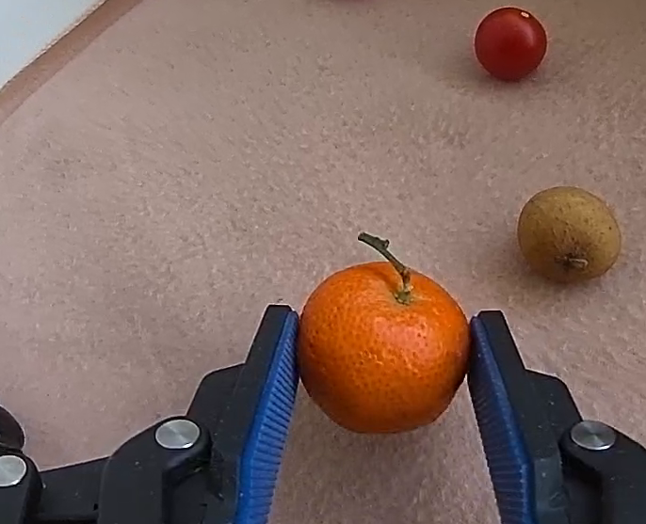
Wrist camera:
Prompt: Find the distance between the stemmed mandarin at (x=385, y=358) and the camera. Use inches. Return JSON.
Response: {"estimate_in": 4.3}

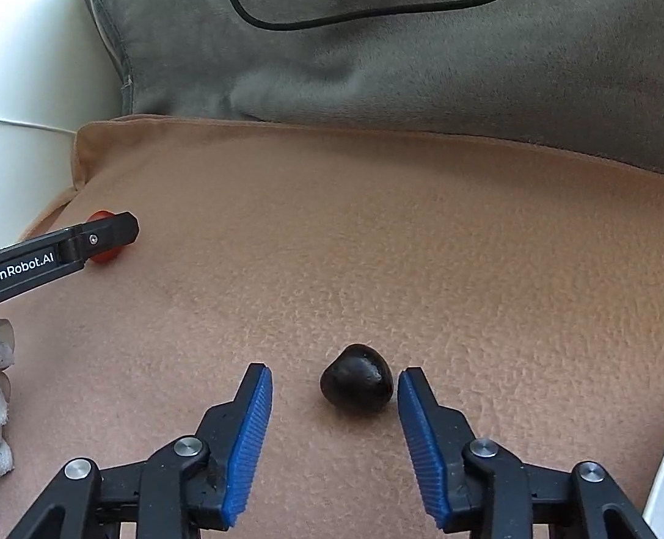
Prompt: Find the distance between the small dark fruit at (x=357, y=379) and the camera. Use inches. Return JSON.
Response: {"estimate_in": 4.9}

